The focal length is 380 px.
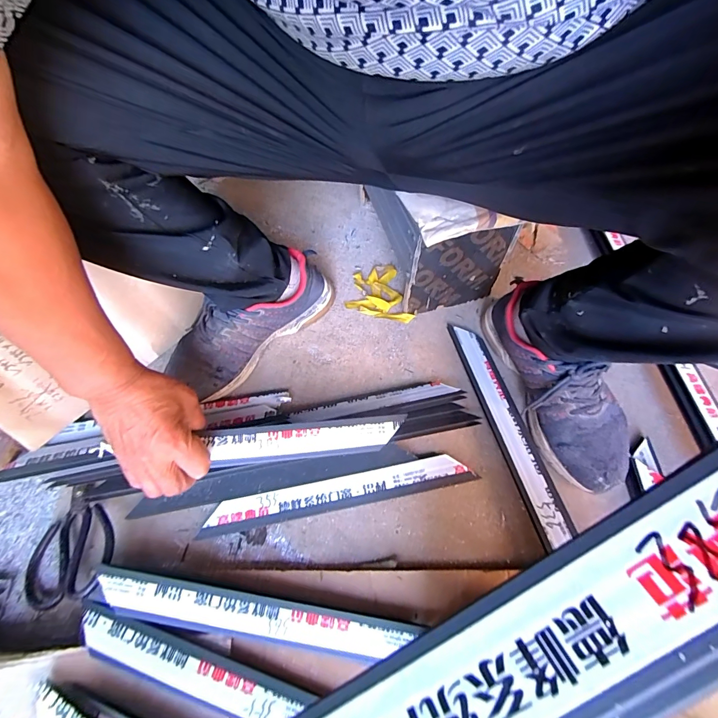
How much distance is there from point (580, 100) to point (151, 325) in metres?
0.568

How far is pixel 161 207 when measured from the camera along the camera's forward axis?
1.196 ft

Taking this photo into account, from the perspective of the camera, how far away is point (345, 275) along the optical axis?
64.3cm

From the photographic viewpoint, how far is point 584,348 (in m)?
0.404

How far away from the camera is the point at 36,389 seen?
19.43 inches

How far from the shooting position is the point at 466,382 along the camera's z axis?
542 millimetres

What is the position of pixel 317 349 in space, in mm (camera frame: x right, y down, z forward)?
(-62, -15, 579)

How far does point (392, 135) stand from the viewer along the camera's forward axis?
29.6cm

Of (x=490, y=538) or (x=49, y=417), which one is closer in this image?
(x=490, y=538)

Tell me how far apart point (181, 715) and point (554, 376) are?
1.739 feet

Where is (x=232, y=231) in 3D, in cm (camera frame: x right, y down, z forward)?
(-14.2, -14.3, 43.2)

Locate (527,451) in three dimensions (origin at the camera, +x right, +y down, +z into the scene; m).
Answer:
(0.207, 0.113, 0.472)

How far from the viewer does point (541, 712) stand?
10.2 cm

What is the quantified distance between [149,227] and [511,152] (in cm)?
32.5

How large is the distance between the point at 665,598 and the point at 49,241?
362mm

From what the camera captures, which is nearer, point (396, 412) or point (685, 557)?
point (685, 557)

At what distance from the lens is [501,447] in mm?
490

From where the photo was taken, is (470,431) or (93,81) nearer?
(93,81)

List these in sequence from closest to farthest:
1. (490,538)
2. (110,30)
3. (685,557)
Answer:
(685,557), (110,30), (490,538)

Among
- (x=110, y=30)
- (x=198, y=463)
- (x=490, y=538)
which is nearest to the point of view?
(x=110, y=30)

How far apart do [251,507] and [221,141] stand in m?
0.385

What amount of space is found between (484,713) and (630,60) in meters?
0.312

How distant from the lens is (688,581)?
3.99 inches
